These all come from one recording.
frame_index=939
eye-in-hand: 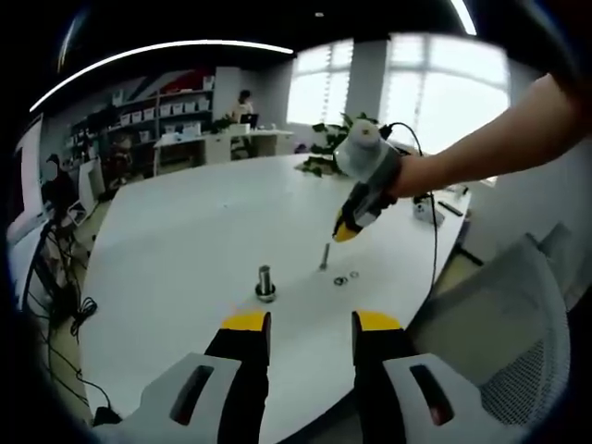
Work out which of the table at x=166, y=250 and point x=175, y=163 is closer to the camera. The table at x=166, y=250.
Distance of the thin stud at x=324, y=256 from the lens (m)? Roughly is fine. 0.4 metres.
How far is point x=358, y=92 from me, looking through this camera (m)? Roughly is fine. 2.4 metres.
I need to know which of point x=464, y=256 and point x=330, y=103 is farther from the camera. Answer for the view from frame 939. Point x=330, y=103.
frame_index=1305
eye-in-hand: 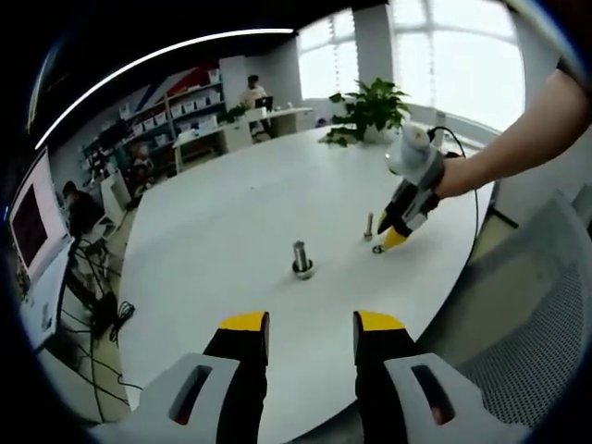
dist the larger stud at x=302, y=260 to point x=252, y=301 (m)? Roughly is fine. 0.1 metres.
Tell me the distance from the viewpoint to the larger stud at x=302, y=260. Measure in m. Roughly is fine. 0.3 metres.
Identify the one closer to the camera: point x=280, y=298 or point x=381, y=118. Point x=280, y=298.
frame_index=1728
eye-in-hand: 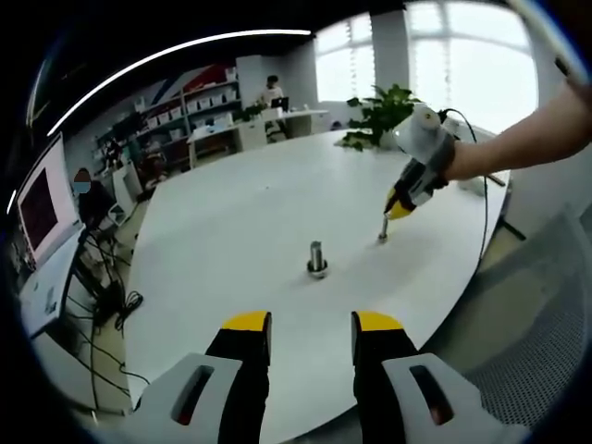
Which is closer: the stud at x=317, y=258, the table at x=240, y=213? The stud.
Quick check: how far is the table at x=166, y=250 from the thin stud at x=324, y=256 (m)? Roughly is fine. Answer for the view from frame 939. 0.4 metres.
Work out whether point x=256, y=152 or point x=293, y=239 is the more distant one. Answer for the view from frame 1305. Point x=256, y=152.
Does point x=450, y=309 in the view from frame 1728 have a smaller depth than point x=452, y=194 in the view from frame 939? Yep.
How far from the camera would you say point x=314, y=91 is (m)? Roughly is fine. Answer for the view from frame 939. 3.2 metres.
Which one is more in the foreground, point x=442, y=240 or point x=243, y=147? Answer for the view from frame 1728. Point x=442, y=240.
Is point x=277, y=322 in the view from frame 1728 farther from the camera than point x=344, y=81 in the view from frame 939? Nope.
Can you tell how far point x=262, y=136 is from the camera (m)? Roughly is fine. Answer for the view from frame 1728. 2.7 metres.
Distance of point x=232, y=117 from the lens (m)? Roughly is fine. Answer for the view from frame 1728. 2.9 metres.
